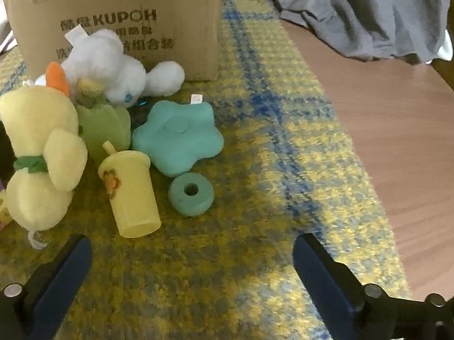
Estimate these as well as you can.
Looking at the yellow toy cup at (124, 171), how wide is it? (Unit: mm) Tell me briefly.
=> Somewhere near 33 mm.
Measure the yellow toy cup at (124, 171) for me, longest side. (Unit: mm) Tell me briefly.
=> Maybe 63 mm.
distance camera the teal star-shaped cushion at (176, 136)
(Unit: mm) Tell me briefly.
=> I'd say 216 mm.
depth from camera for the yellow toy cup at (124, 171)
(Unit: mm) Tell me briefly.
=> I'd estimate 182 mm.
